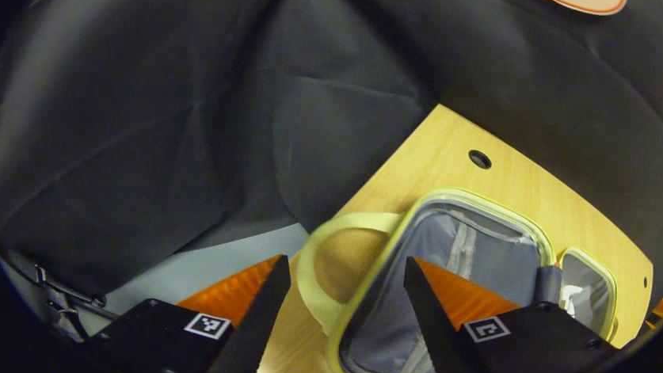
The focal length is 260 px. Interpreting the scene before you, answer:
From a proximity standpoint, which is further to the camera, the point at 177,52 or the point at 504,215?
the point at 177,52

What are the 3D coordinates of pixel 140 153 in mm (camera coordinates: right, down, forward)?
(-472, -74, 489)

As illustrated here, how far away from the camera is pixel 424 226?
0.926ft

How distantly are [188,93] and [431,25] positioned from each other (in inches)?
21.87

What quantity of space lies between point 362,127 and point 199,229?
2.552 feet

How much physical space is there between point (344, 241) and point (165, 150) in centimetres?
55.2

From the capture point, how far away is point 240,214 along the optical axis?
1.031 m

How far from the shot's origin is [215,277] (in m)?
1.008

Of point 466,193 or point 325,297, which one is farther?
point 466,193

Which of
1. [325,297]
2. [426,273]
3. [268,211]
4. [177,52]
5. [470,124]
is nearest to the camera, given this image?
[426,273]

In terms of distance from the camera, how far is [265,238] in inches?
45.82

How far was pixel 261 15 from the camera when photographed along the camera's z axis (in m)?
0.441

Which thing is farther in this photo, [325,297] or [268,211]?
[268,211]

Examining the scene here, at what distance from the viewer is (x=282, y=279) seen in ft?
0.454

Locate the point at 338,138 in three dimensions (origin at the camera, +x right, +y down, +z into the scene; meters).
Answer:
(0.020, -0.162, 0.737)

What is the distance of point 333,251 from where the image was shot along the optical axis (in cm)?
25.6

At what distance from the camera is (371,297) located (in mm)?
207

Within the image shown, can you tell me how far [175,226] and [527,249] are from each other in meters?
1.007

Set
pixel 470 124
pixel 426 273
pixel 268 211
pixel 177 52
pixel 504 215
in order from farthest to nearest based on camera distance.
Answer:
1. pixel 268 211
2. pixel 470 124
3. pixel 177 52
4. pixel 504 215
5. pixel 426 273

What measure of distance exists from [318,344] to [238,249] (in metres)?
1.025

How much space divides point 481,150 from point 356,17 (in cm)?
44.7

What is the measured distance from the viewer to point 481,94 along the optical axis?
44.8 centimetres

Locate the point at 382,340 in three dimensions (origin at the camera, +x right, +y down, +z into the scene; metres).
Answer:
(0.042, 0.165, 0.191)
